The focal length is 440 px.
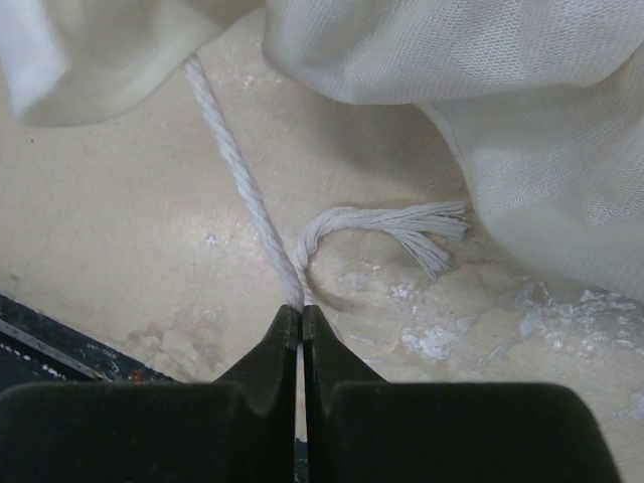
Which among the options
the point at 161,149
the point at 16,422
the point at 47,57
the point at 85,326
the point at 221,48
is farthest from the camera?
the point at 85,326

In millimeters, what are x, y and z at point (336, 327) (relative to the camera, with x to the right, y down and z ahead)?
(7, 44, 223)

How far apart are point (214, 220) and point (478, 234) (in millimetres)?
131

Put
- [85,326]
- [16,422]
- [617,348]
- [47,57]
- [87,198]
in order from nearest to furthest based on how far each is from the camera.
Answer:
1. [16,422]
2. [47,57]
3. [617,348]
4. [87,198]
5. [85,326]

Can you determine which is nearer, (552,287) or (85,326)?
(552,287)

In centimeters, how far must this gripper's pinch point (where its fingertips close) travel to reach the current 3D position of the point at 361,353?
8.5

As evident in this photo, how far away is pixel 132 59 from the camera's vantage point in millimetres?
109

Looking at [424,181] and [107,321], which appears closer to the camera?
[424,181]

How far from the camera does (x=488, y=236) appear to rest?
0.628 feet

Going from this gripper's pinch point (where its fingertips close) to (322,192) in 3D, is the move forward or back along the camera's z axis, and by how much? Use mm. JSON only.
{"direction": "forward", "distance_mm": 61}

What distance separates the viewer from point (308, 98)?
0.658 ft

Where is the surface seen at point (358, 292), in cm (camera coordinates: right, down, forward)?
(1.8, 2.5, 21.5)

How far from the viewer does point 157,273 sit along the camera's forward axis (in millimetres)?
251

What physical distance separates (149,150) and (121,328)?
0.116 m

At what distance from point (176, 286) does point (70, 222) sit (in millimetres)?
81

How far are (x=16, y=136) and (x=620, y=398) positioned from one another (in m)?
0.350

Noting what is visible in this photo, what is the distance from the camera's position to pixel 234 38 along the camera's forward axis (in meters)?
0.205

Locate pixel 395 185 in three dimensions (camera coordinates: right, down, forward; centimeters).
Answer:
(3.3, -2.5, 19.8)

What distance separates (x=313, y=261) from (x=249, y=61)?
3.94 inches

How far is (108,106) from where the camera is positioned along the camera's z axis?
113 millimetres

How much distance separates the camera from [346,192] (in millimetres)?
206

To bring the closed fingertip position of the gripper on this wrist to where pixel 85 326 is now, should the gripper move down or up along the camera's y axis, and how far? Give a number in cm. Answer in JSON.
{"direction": "down", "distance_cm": 2.8}

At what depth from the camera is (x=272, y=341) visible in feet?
0.357

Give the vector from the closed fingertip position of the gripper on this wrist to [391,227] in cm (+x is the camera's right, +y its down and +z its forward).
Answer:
(3.9, -3.4, 5.4)

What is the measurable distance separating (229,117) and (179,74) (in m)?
0.035

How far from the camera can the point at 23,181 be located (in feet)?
0.876
